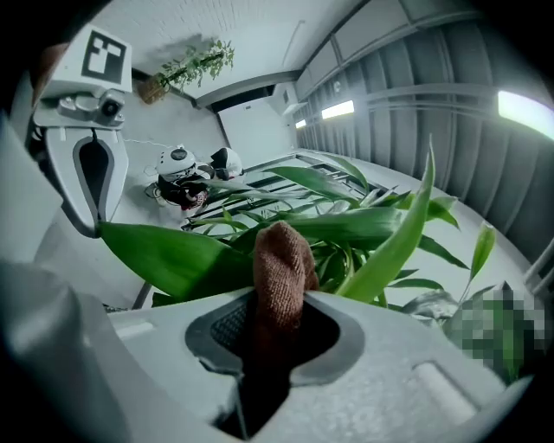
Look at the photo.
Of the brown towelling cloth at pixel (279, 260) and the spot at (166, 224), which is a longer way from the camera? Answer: the spot at (166, 224)
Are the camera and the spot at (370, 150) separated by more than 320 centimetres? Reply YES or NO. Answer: NO
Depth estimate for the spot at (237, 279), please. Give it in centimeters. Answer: approximately 11.8 centimetres
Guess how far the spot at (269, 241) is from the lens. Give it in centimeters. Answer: approximately 9.9 centimetres
